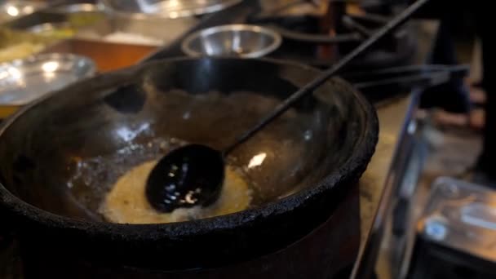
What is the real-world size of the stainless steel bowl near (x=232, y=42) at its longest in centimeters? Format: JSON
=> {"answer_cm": 16.0}
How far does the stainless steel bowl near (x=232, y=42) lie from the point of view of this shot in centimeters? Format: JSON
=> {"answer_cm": 107.2}
